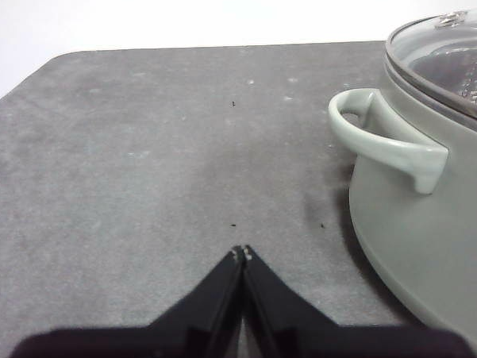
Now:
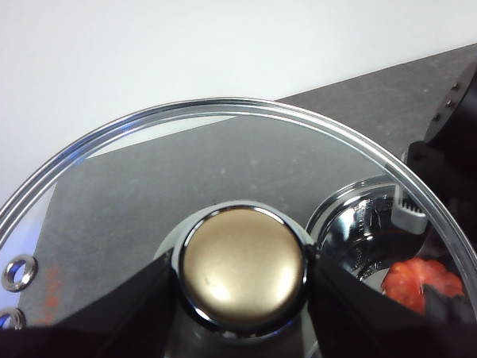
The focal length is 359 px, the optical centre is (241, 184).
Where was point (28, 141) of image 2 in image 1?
[28, 10]
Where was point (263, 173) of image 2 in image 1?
[302, 89]
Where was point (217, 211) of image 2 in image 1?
moved
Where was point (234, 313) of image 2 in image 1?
moved
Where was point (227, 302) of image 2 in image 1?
moved
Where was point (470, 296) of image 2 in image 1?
moved
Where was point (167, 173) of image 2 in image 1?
[181, 74]
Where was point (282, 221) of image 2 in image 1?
moved
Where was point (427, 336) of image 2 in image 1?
on the gripper
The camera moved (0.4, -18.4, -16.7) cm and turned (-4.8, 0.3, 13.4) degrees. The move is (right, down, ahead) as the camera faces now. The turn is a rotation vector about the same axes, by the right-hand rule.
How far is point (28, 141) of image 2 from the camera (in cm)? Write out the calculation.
Match in image 1: (28, 10)
Lens distortion: small
Corrected for the turn = (28, 10) rotated by (4.8, -0.3, -13.4) degrees = (-23, 29)
Shift in y = 29 - 141 = -112 px
Pixels from centre = 29 - 184 = -155 px
Depth = (focal length * move down - pixels from centre * move ahead) / shift = (359 * (-18.4) - (-155) * (-16.7)) / (-112) = (-6605.6 - 2588.5) / (-112) = -9194.1 / (-112) = 82.1 cm
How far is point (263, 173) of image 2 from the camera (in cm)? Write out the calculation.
Match in image 1: (302, 89)
Lens distortion: small
Corrected for the turn = (302, 89) rotated by (4.8, -0.3, -13.4) degrees = (274, 45)
Shift in y = 45 - 173 = -128 px
Pixels from centre = 45 - 184 = -139 px
Depth = (focal length * move down - pixels from centre * move ahead) / shift = (359 * (-18.4) - (-139) * (-16.7)) / (-128) = (-6605.6 - 2321.3) / (-128) = -8926.9 / (-128) = 69.7 cm
